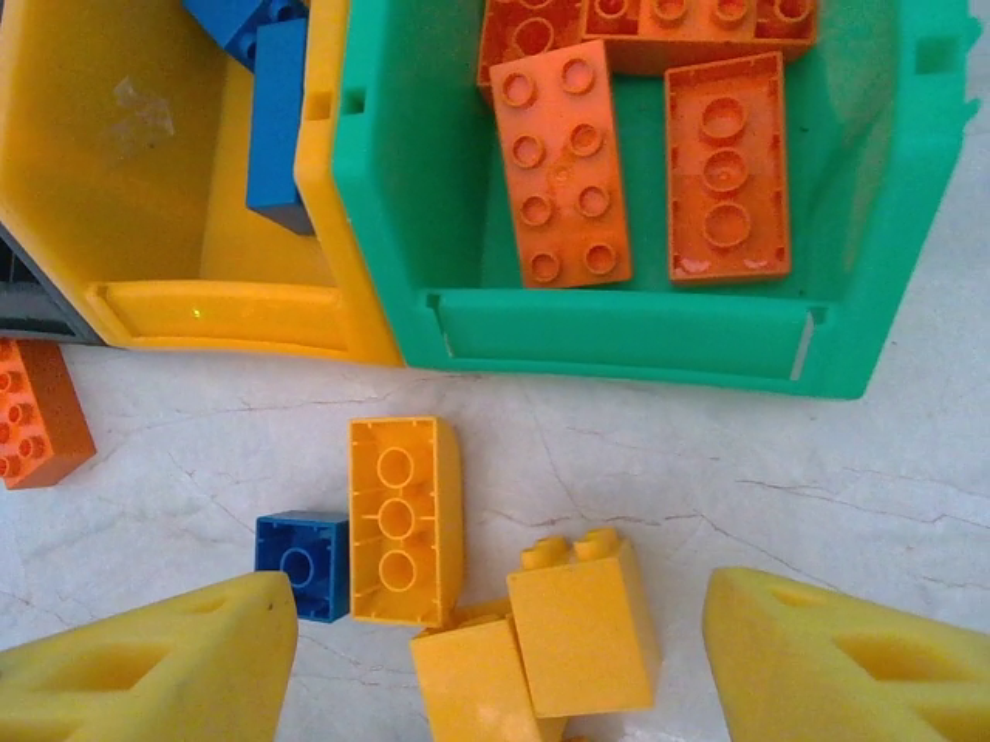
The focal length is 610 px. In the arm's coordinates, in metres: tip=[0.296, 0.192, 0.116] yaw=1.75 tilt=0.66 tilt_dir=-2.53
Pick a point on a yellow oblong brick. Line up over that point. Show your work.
Yellow oblong brick: at (406, 518)
Where the gripper would land: (586, 535)
Gap right in the image: about -0.058 m
Gap up in the image: about 0.002 m
Image right, in the arm's axes = (cos(yaw), sin(yaw)) = (cos(1.75), sin(1.75)) = (-0.178, 0.984)
Image up, in the arm's axes = (-sin(yaw), cos(yaw)) = (-0.984, -0.178)
Move = gap right * image right + gap up * image up = -0.058 * (-0.178, 0.984) + 0.002 * (-0.984, -0.178) = (0.008, -0.057) m
New position = tip + move = (0.296, 0.192) + (0.008, -0.057) = (0.304, 0.135) m
Distance to move = sqrt(0.008^2 + (-0.057)^2) = 0.058 m
Lined up before moving (within 0.02 m)? 0.058 >= 0.02, so no
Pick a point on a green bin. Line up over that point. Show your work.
Green bin: at (619, 333)
Where the gripper would land: (586, 535)
Gap right in the image: about 0.013 m
Gap up in the image: about 0.053 m
Image right, in the arm's axes = (cos(yaw), sin(yaw)) = (cos(1.75), sin(1.75)) = (-0.178, 0.984)
Image up, in the arm's axes = (-sin(yaw), cos(yaw)) = (-0.984, -0.178)
Move = gap right * image right + gap up * image up = 0.013 * (-0.178, 0.984) + 0.053 * (-0.984, -0.178) = (-0.054, 0.003) m
New position = tip + move = (0.296, 0.192) + (-0.054, 0.003) = (0.242, 0.195) m
Distance to move = sqrt((-0.054)^2 + 0.003^2) = 0.054 m
Lined up before moving (within 0.02 m)? 0.054 >= 0.02, so no
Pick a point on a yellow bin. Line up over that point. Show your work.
Yellow bin: at (217, 308)
Where the gripper would land: (586, 535)
Gap right in the image: about -0.111 m
Gap up in the image: about 0.069 m
Image right, in the arm's axes = (cos(yaw), sin(yaw)) = (cos(1.75), sin(1.75)) = (-0.178, 0.984)
Image up, in the arm's axes = (-sin(yaw), cos(yaw)) = (-0.984, -0.178)
Move = gap right * image right + gap up * image up = -0.111 * (-0.178, 0.984) + 0.069 * (-0.984, -0.178) = (-0.048, -0.122) m
New position = tip + move = (0.296, 0.192) + (-0.048, -0.122) = (0.248, 0.070) m
Distance to move = sqrt((-0.048)^2 + (-0.122)^2) = 0.131 m
Lined up before moving (within 0.02 m)? 0.131 >= 0.02, so no
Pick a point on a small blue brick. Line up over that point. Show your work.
Small blue brick: at (302, 565)
Where the gripper would land: (586, 535)
Gap right in the image: about -0.097 m
Gap up in the image: about -0.013 m
Image right, in the arm's axes = (cos(yaw), sin(yaw)) = (cos(1.75), sin(1.75)) = (-0.178, 0.984)
Image up, in the arm's axes = (-sin(yaw), cos(yaw)) = (-0.984, -0.178)
Move = gap right * image right + gap up * image up = -0.097 * (-0.178, 0.984) + (-0.013) * (-0.984, -0.178) = (0.030, -0.093) m
New position = tip + move = (0.296, 0.192) + (0.030, -0.093) = (0.326, 0.099) m
Distance to move = sqrt(0.030^2 + (-0.093)^2) = 0.098 m
Lined up before moving (within 0.02 m)? 0.098 >= 0.02, so no
